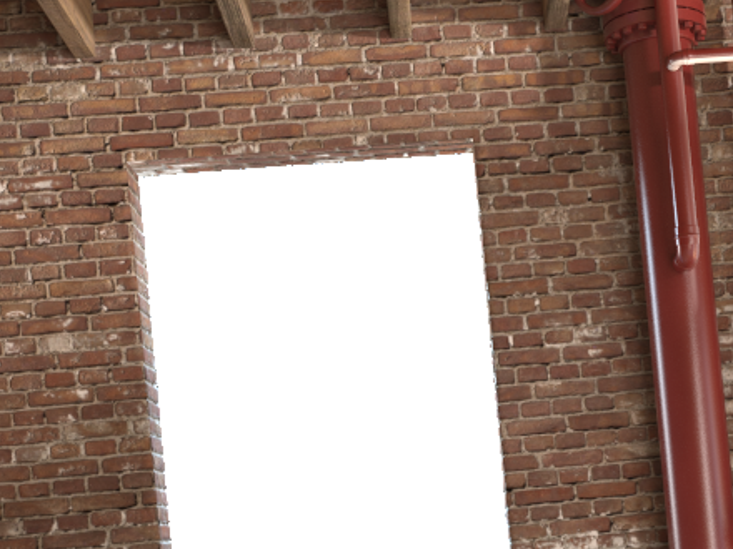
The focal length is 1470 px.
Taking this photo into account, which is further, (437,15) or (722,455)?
(437,15)

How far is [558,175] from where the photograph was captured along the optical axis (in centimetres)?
572

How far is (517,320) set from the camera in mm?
5621

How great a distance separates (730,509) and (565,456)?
677mm

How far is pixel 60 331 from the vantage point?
5700mm

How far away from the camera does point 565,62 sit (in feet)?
19.0

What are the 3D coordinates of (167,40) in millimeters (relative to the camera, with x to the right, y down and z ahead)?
(-726, -852, 5887)

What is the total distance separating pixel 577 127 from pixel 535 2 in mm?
503

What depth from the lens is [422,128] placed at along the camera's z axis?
5.78 m

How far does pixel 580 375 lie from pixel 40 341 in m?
2.00

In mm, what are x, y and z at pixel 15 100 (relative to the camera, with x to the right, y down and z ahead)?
(-1274, -617, 5871)

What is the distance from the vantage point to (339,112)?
580 cm

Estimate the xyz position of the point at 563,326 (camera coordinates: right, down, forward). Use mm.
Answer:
(747, 192, 5611)

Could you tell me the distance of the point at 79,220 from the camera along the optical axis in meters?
5.78

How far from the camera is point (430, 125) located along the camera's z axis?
5773mm

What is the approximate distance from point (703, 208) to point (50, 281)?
243cm

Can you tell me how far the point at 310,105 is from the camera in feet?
19.1

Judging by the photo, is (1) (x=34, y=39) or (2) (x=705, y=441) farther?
(1) (x=34, y=39)

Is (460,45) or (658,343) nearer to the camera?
(658,343)

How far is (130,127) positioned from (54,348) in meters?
0.87

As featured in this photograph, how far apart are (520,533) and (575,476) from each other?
0.99 feet
